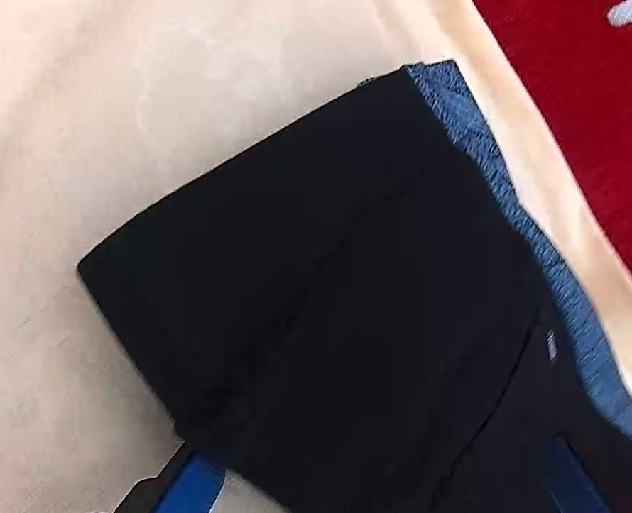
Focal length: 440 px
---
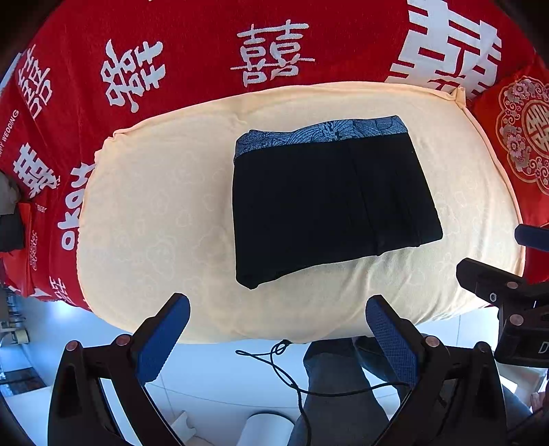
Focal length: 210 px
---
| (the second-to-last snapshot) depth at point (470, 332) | 15.4 cm |
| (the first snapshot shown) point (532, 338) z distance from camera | 17.0 cm |
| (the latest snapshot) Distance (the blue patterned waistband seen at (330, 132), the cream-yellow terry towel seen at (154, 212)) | 36.0 cm |
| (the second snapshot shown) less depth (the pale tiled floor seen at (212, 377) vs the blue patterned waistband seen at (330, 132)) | The blue patterned waistband |
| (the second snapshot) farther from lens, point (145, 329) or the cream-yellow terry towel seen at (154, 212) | The cream-yellow terry towel seen at (154, 212) |
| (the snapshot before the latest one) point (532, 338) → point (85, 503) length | 17.8 cm |
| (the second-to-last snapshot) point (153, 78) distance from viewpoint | 13.5 cm |
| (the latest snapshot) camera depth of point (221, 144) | 39.8 cm |
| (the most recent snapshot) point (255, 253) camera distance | 26.6 cm |
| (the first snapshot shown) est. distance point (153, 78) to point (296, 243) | 7.7 cm |
